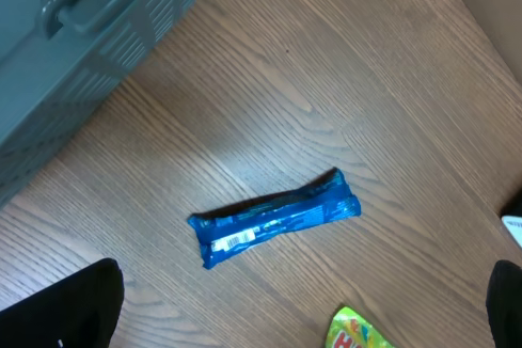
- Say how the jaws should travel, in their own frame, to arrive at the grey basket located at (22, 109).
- left 125 millimetres, up 23 millimetres, forward 78 millimetres
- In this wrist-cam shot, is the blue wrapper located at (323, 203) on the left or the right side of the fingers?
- right
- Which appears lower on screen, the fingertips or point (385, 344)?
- point (385, 344)
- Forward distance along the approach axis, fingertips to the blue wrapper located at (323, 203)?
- 267 millimetres
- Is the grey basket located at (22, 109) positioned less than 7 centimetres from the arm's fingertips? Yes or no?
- no
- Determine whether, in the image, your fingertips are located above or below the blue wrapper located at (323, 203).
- below
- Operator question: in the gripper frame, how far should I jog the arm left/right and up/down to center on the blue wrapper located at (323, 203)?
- right 27 millimetres, down 153 millimetres
